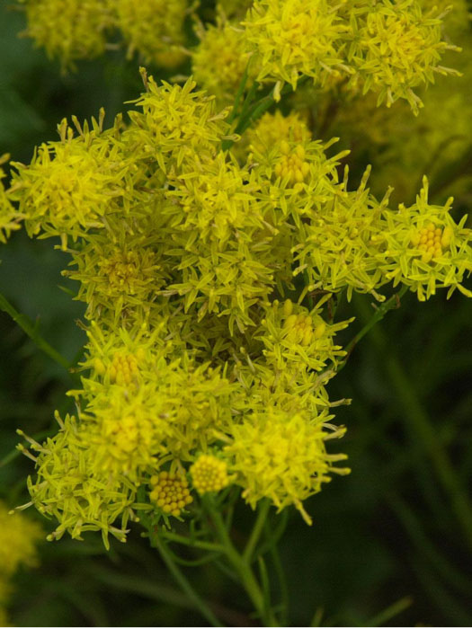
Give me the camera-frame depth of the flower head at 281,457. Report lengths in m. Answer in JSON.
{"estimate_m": 0.128}

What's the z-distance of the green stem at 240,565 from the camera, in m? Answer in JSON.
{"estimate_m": 0.158}

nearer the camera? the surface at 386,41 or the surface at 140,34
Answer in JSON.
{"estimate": "surface at 386,41"}

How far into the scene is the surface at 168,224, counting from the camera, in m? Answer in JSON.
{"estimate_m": 0.140}

